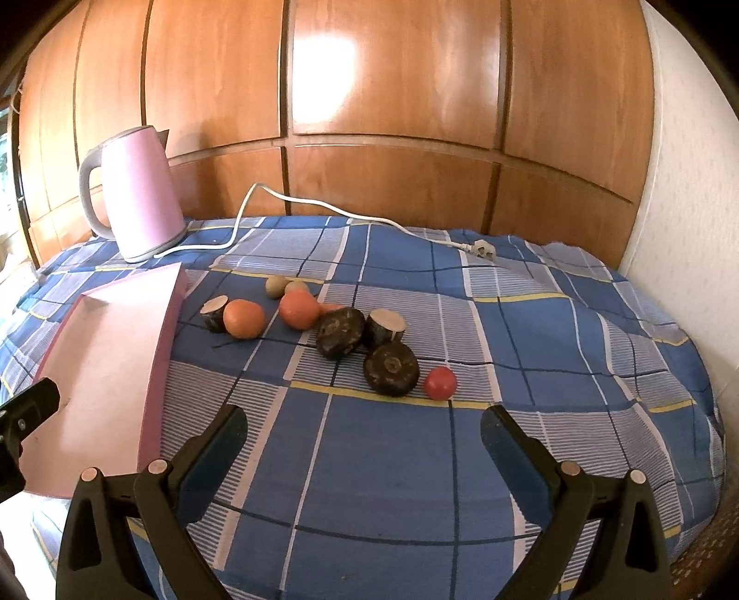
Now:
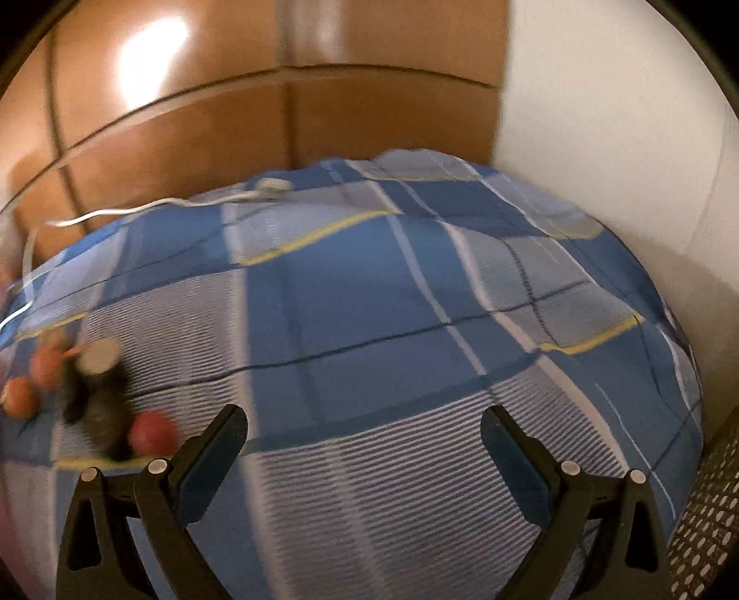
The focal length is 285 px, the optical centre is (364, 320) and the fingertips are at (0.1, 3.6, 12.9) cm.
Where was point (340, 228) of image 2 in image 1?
[541, 297]
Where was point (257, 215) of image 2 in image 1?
[483, 268]
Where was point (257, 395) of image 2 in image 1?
[499, 380]
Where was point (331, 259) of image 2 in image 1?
[533, 316]
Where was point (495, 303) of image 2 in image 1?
[616, 370]
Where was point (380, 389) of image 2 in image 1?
[560, 395]
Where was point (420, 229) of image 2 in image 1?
[585, 314]
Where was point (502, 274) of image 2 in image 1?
[623, 355]
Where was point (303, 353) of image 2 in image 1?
[521, 365]
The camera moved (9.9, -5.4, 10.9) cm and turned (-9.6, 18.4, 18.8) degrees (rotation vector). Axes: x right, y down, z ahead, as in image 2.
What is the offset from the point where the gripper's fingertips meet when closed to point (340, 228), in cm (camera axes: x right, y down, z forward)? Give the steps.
In image 1: (541, 297)
Lens distortion: too large to triangulate
Estimated depth ~ 20.6 cm
Right of the camera ~ -1.8 cm
Down from the camera ~ -7.0 cm
Offset = (right, down, depth) - fingertips = (-1.8, -7.0, 20.6) - (0.1, 3.6, 12.9) = (-1.9, -10.6, 7.7) cm
Between the fingers? no
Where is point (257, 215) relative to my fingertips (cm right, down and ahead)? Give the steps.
In image 1: (483, 268)
Lens distortion: too large to triangulate
Estimated depth ~ 21.9 cm
Right of the camera ~ -9.1 cm
Down from the camera ~ -9.0 cm
Offset = (right, down, depth) - fingertips = (-9.1, -9.0, 21.9) - (0.1, 3.6, 12.9) = (-9.2, -12.6, 9.0) cm
Between the fingers? no
